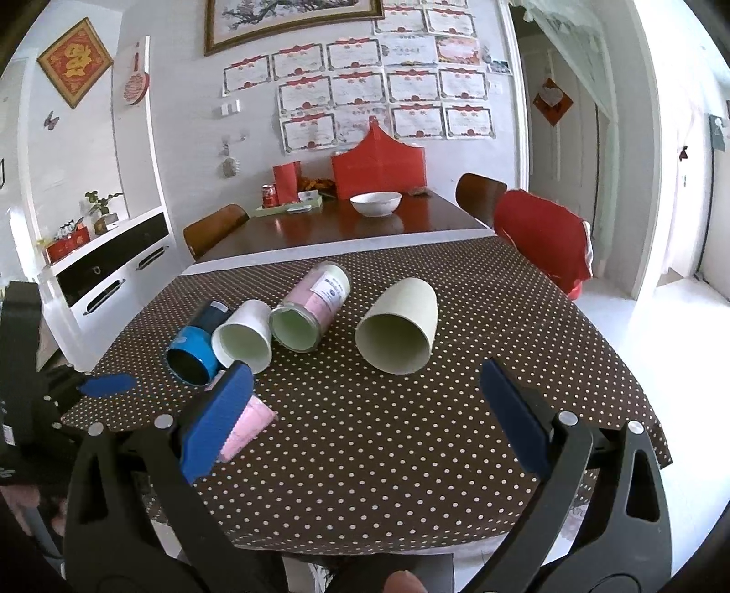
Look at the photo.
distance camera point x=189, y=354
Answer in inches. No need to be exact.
11
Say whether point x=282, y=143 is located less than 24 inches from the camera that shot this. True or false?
False
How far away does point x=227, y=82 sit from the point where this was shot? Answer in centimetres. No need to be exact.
109
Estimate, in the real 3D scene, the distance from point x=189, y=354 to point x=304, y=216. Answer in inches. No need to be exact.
32
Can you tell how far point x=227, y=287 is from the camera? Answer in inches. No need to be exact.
21
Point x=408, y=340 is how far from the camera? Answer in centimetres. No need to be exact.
31
